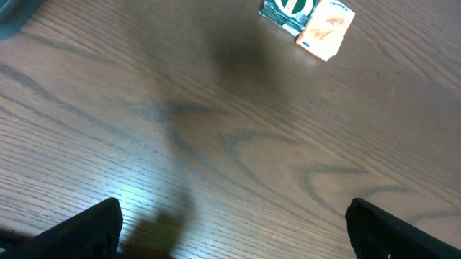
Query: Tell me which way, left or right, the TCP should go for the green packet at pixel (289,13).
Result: right
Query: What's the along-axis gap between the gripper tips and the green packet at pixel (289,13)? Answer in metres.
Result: 0.256 m
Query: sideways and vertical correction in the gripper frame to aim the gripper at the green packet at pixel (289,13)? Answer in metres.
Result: 0.072 m to the right / 0.076 m up
